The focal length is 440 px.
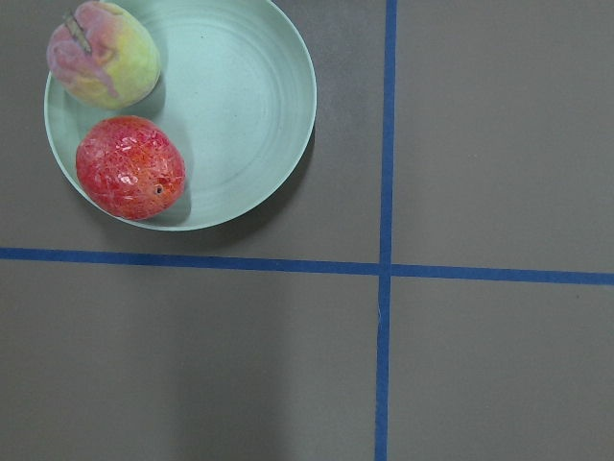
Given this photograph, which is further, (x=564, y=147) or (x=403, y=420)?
(x=564, y=147)

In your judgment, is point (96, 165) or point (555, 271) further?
point (555, 271)

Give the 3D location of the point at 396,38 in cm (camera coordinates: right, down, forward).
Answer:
(8.3, -17.6, 41.1)

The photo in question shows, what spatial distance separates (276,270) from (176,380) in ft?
0.41

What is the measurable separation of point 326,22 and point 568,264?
30.8 centimetres

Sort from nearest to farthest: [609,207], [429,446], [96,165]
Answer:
[96,165], [429,446], [609,207]

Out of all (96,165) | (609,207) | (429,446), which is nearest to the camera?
(96,165)

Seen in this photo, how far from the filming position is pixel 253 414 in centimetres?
36.9

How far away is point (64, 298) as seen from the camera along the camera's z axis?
1.247 feet

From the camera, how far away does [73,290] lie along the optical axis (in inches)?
15.00

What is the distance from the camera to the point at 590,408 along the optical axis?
371 millimetres

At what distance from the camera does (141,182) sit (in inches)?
12.59

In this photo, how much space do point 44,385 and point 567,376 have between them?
44.2 centimetres

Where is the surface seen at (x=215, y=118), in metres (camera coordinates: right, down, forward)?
(-0.082, -0.098, 0.396)

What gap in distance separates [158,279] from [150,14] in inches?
9.39

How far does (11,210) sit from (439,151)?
0.38 meters

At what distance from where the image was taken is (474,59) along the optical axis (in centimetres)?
40.9

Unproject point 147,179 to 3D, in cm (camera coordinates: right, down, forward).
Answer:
(-11.6, -3.6, 32.1)

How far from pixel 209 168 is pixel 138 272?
109mm

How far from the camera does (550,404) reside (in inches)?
14.61

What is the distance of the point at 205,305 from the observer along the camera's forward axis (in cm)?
38.0

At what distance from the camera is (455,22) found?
0.41 meters
